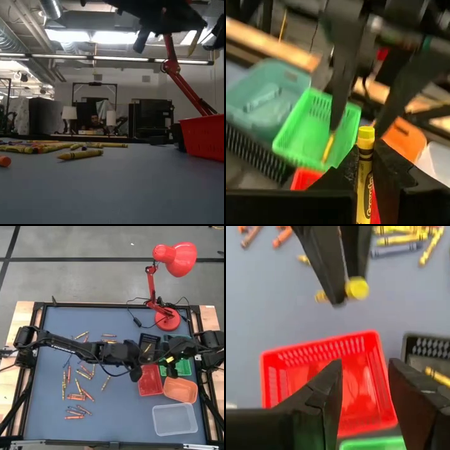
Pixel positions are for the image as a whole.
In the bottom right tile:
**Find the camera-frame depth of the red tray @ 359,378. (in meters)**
About 0.288 m from the camera.

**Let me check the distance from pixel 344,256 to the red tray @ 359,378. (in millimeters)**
It comes to 219 mm.

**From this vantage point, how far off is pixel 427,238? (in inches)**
13.8 in or so.

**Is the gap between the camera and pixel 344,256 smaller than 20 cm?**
yes

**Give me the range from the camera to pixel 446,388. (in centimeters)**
I'd say 7.0 cm.

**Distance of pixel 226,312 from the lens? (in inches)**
I'd estimate 14.0 in.

